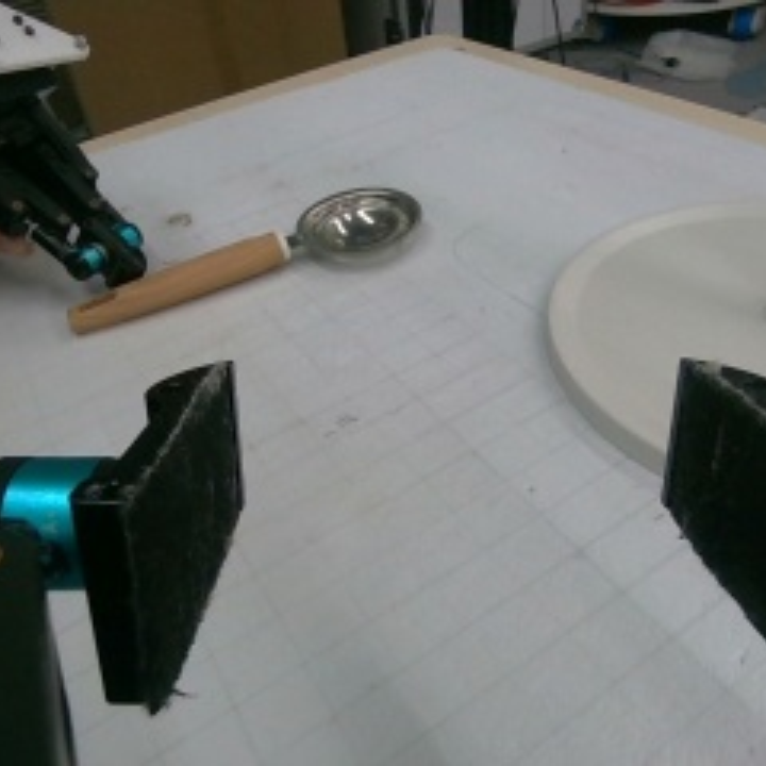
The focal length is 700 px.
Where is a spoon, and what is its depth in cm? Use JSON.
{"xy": [218, 272], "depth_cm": 37.9}
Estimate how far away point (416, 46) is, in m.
0.76
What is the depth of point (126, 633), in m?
0.07
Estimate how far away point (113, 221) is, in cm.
38.7
